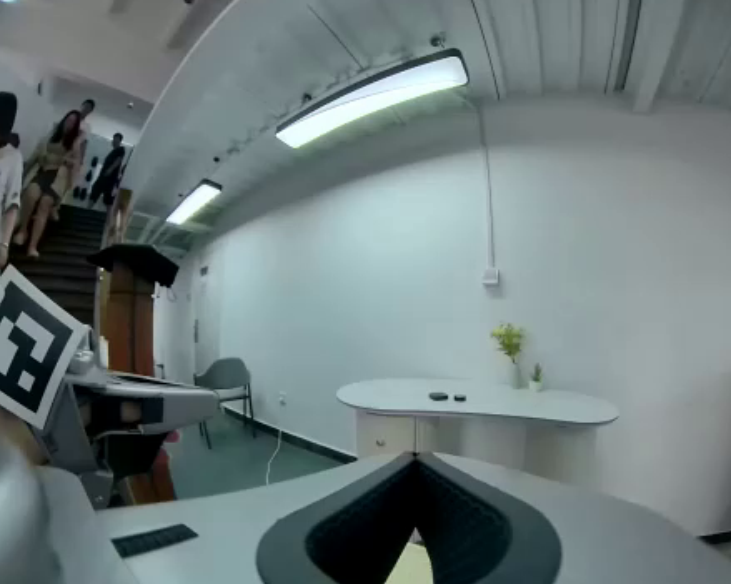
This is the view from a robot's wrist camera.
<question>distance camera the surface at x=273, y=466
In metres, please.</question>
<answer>1.643 metres</answer>
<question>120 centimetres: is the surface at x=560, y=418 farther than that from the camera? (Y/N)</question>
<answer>N</answer>
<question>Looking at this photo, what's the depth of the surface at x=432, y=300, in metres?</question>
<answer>1.382 metres</answer>
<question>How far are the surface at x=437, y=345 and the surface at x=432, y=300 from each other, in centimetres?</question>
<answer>25.7 centimetres</answer>
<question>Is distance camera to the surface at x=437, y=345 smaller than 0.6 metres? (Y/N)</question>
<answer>N</answer>
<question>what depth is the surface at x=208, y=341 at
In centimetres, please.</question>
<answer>314.2 centimetres</answer>
